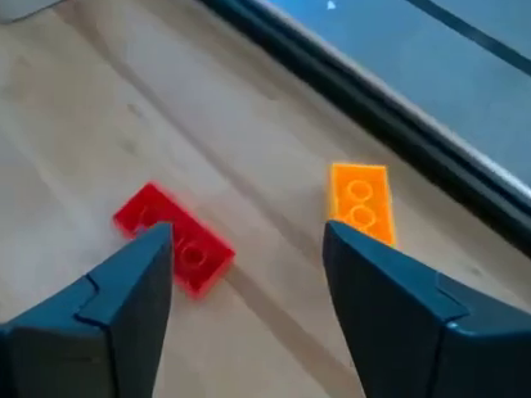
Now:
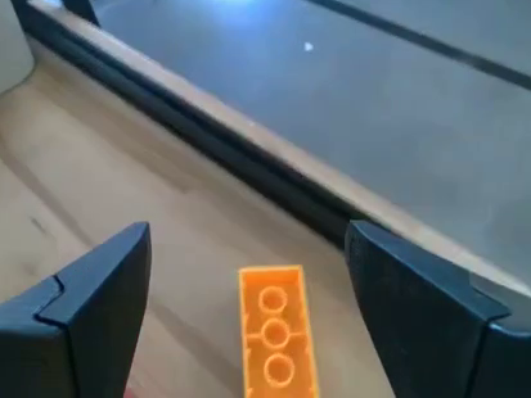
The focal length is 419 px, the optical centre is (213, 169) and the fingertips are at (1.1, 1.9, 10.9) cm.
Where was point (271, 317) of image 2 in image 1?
[358, 204]
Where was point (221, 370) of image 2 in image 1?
[304, 245]
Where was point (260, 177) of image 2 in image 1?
[346, 93]
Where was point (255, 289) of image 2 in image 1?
[344, 180]
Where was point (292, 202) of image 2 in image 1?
[371, 116]
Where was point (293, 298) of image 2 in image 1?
[378, 191]
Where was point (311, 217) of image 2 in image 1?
[386, 131]
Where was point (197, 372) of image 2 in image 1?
[283, 245]
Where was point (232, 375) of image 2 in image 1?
[312, 251]
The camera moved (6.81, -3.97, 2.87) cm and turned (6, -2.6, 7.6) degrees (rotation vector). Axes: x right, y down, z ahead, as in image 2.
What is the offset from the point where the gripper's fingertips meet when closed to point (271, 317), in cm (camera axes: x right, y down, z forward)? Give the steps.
In image 1: (358, 204)
Lens distortion: small
Without the rotation = (358, 204) rotated by (-6, 2.6, -7.6) degrees = (388, 228)
Disparity in x = 388 − 271 = 117 px
Pixels from centre = 388 − 213 = 175 px
Depth = (focal length × move right − pixels from centre × move ahead) ÷ disparity = (419 × 6.81 − 175 × 2.87) ÷ 117 = (2853.39 − 502.25) ÷ 117 = 2351.14 ÷ 117 = 20.1 cm
Right of the camera = (x − centre x) × depth ÷ focal length = (271 − 213) × 20.1 ÷ 419 = 2.8 cm
Down from the camera = (y − centre y) × depth ÷ focal length = (317 − 169) × 20.1 ÷ 419 = 7.1 cm
Offset = (right, down, depth) − fingertips = (2.8, 7.1, 20.1) − (1.1, 1.9, 10.9) = (1.7, 5.2, 9.2) cm
Would closing now pinch that exact spot? no
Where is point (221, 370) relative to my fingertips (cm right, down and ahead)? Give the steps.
In image 1: (304, 245)
Lens distortion: small
Without the rotation = (304, 245) rotated by (-6, 2.6, -7.6) degrees = (339, 278)
Disparity in x = 339 − 221 = 118 px
Pixels from centre = 339 − 213 = 126 px
Depth = (focal length × move right − pixels from centre × move ahead) ÷ disparity = (419 × 6.81 − 126 × 2.87) ÷ 118 = (2853.39 − 361.62) ÷ 118 = 2491.77 ÷ 118 = 21.1 cm
Right of the camera = (x − centre x) × depth ÷ focal length = (221 − 213) × 21.1 ÷ 419 = 0.4 cm
Down from the camera = (y − centre y) × depth ÷ focal length = (370 − 169) × 21.1 ÷ 419 = 10.1 cm
Offset = (right, down, depth) − fingertips = (0.4, 10.1, 21.1) − (1.1, 1.9, 10.9) = (-0.7, 8.2, 10.2) cm
Would closing now pinch that exact spot? no
